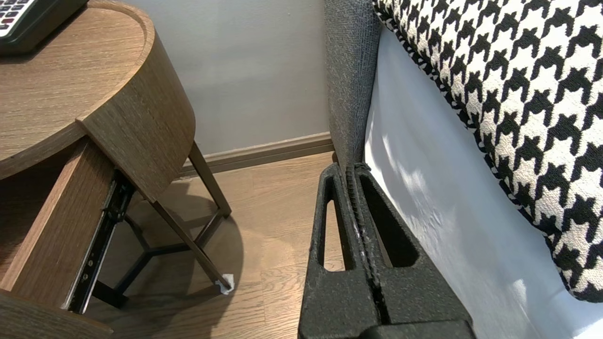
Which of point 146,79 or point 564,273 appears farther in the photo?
point 146,79

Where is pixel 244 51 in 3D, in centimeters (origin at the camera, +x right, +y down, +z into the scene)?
(-12.9, -25.7, 64.5)

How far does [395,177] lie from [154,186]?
32.1 cm

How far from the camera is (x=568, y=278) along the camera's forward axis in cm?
15.3

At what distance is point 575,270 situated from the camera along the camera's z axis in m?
0.147

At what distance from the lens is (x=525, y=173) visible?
15.6cm

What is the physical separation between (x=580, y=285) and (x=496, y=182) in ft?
0.303

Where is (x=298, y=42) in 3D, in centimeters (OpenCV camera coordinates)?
(-1.2, -27.1, 63.2)

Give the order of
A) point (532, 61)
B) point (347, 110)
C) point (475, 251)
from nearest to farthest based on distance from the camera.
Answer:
point (532, 61)
point (475, 251)
point (347, 110)

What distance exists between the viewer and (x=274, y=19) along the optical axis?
60.0 centimetres

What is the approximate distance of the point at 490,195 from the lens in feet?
0.766

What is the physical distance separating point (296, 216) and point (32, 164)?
61.6cm

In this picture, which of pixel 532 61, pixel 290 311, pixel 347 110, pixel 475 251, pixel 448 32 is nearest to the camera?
pixel 532 61

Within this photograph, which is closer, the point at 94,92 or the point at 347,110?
the point at 94,92

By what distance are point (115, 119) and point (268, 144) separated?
562 mm

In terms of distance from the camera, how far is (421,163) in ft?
1.050

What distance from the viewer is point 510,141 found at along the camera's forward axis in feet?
0.527

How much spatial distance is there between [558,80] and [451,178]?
0.154 metres

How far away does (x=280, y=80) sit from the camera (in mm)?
700

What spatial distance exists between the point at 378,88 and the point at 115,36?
34.2 centimetres

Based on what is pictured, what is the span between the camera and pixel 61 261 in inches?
10.53

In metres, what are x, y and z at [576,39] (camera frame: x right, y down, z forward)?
(0.112, -0.054, 0.122)
